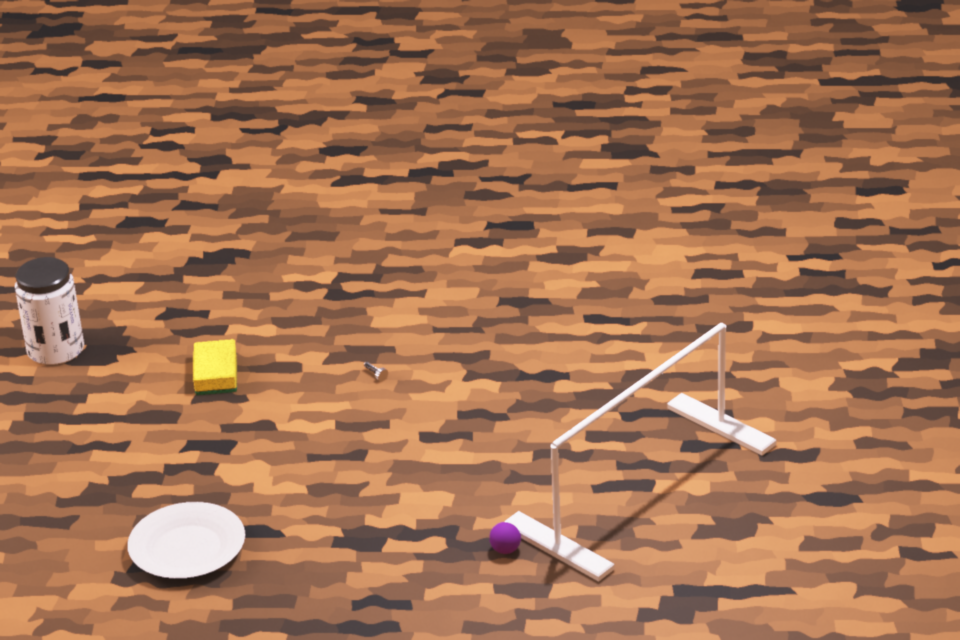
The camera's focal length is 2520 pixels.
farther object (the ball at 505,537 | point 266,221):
point 266,221
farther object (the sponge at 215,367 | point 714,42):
point 714,42
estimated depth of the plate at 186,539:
3.19 m
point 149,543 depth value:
3.18 m
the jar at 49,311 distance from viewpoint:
3.47 m
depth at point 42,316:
3.47 m
